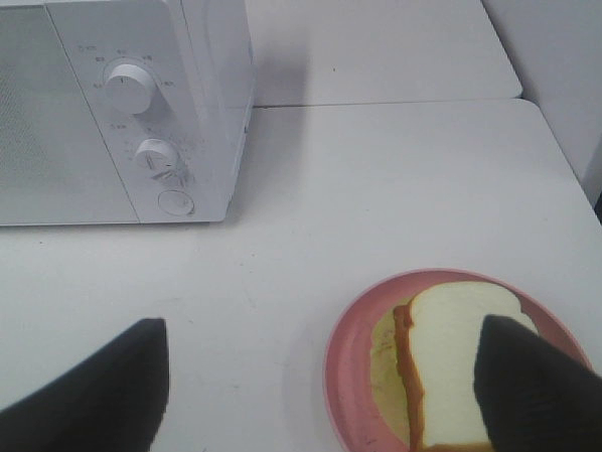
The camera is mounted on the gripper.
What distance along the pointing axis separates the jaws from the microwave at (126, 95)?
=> 12.6 in from the fingertips.
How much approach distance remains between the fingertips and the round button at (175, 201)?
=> 15.4 in ahead.
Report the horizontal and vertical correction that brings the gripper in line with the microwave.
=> Just 6.0 in to the left and 0.9 in up.
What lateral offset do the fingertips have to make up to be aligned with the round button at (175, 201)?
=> About 5.6 in to the left.
